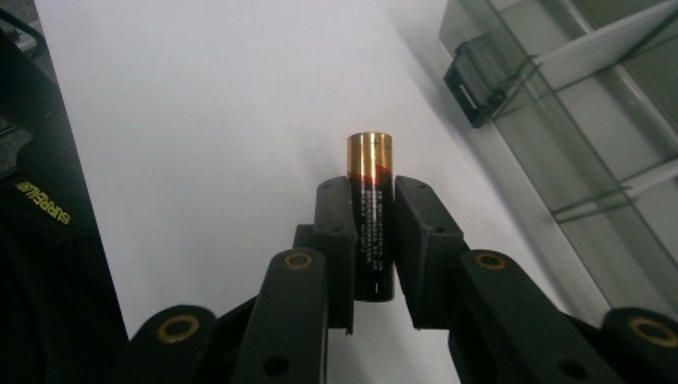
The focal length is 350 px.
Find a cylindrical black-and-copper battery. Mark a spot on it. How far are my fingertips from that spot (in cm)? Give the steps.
Where the fingertips would meet: pixel (365, 211), depth ≈ 11.2 cm
Cylindrical black-and-copper battery: pixel (370, 151), depth ≈ 8.9 cm
Ahead = object depth − fingertip depth = 8.9 − 11.2 = -2.3 cm
Right of the fingertips ≈ -0.1 cm
Down from the fingertips ≈ -1.7 cm
Total distance = √(ahead² + right² + down²) = √((-2.3)² + (-0.1)² + (-1.7)²) = 2.9 cm
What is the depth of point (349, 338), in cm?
13.3
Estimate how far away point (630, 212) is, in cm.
9.8
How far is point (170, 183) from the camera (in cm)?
15.3
